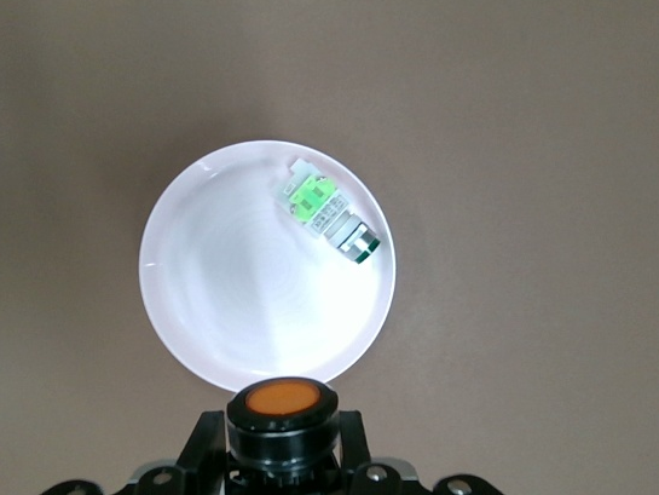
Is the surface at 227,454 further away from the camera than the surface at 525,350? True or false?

false

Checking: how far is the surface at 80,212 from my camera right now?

34.2 cm

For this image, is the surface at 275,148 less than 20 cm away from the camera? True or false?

false

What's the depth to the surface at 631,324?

36.2 cm

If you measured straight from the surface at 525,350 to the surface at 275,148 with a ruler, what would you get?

24.2 cm

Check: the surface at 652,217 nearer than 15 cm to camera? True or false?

false

